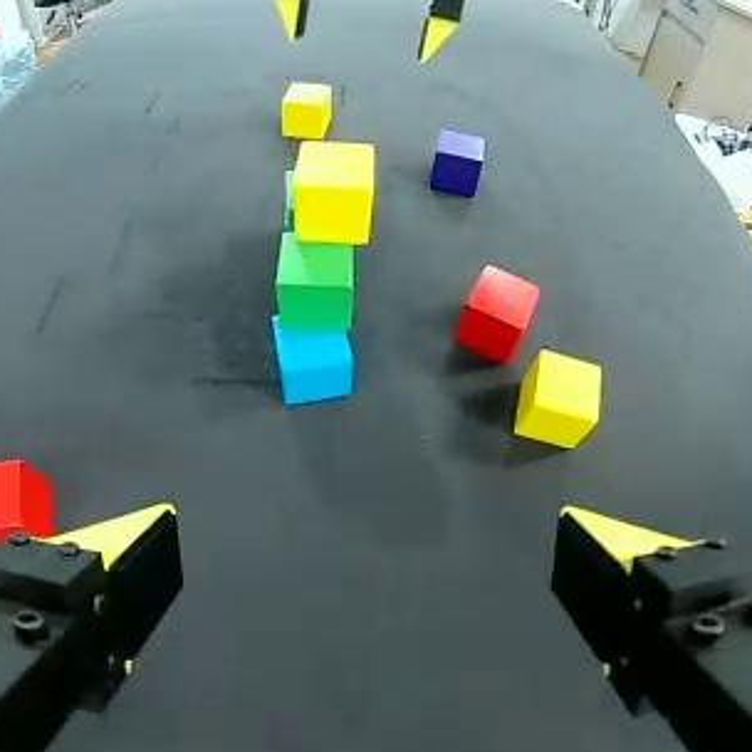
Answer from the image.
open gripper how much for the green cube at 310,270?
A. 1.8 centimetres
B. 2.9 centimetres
B
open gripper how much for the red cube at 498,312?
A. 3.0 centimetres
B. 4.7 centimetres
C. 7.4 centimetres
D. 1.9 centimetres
A
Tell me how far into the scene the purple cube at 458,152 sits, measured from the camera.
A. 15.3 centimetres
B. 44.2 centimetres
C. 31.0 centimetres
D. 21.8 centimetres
C
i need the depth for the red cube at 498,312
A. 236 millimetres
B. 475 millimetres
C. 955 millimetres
A
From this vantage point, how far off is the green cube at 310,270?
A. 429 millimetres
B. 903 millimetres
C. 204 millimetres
C
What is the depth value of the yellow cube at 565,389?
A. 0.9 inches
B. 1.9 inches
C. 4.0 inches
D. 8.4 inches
D
